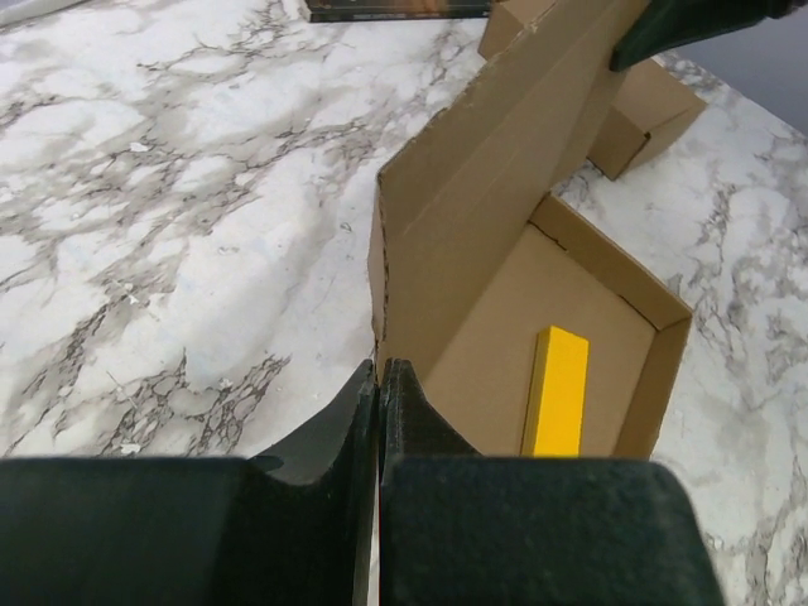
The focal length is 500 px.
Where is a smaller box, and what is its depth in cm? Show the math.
Pixel: (654, 107)
Edge pixels: (599, 169), (676, 80)
Apparent size = sqrt((676 - 599)^2 + (169 - 80)^2) = 118 px
Real size: about 10.2 cm
Distance = focal length * real size / apparent size = 500 * 10.2 / 118 = 43.2 cm
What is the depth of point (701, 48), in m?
0.55
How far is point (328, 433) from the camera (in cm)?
8.8
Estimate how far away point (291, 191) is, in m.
0.34
